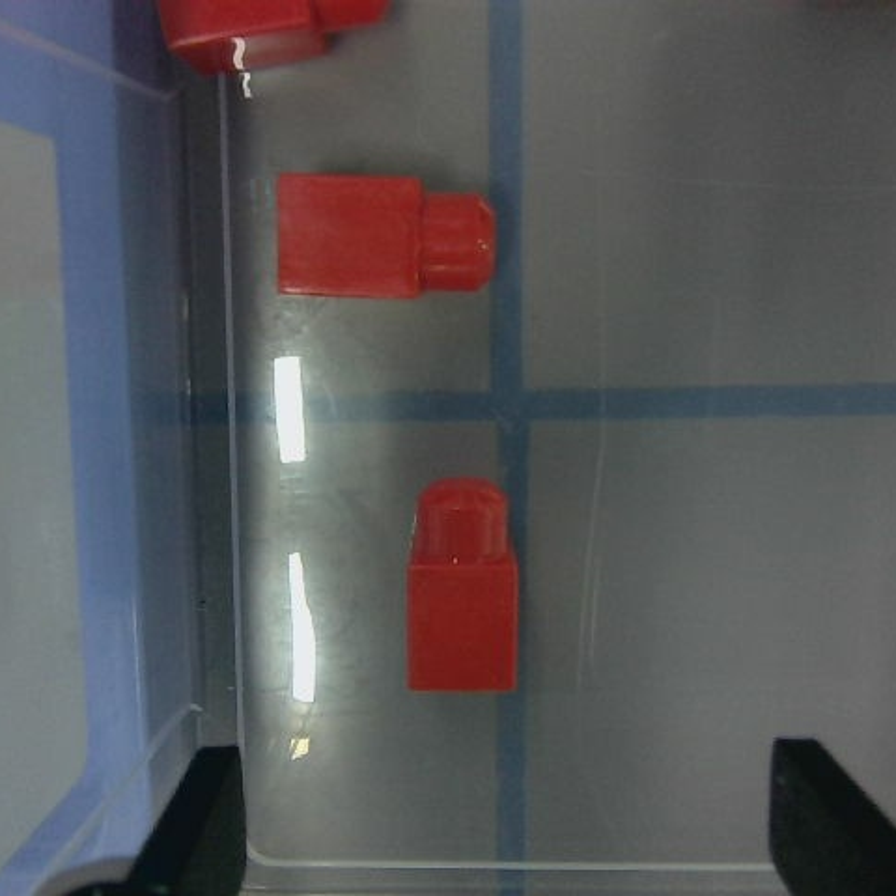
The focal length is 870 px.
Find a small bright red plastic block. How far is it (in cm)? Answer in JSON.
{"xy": [463, 588], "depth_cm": 24.2}
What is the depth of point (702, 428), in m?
0.271
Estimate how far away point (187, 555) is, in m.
0.275
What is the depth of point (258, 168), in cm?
25.6
